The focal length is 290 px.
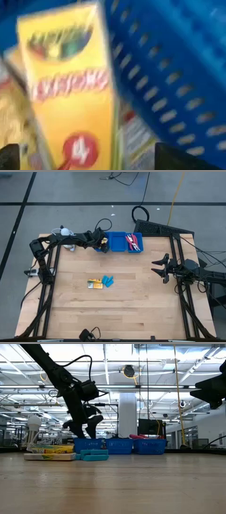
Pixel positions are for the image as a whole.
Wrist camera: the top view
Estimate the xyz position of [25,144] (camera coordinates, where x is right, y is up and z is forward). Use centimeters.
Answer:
(-4.0, -2.7, 12.6)

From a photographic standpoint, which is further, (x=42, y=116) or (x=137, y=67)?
(x=137, y=67)

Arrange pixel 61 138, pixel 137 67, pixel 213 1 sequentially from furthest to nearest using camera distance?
1. pixel 213 1
2. pixel 137 67
3. pixel 61 138

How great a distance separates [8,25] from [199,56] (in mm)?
100

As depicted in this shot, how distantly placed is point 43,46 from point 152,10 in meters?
0.047

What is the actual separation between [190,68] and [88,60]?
41mm

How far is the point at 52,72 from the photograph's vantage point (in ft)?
0.394

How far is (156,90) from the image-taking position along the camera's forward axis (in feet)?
0.469

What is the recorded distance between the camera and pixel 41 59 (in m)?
0.120

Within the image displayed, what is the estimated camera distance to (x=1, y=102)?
130 mm

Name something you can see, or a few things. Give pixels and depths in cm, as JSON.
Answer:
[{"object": "yellow crayon packet", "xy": [74, 117], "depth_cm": 11.8}]

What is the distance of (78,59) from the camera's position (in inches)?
4.81

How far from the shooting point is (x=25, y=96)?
0.134 metres

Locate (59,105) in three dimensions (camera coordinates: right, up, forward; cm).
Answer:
(-2.3, -0.9, 11.8)

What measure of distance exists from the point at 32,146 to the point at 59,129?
2.0cm

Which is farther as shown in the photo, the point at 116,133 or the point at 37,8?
the point at 37,8

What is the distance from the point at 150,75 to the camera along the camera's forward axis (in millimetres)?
141

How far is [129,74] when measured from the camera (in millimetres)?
151
